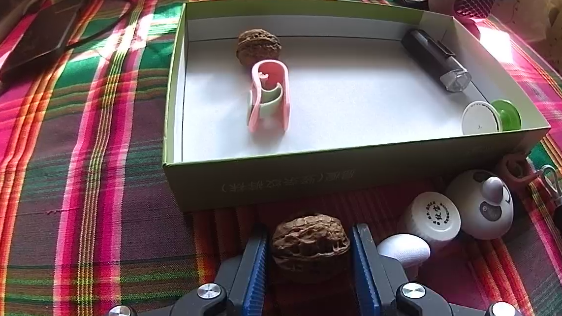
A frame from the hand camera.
Q: If the camera wanted to lean toward the box at (370, 120), which way would it lean, left or right?
A) right
B) left
A: A
Q: Picture a shutter sliding down over the image from the top. Which gets covered first: the walnut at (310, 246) or the pink clip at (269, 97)?
A) the walnut
B) the pink clip
A: B
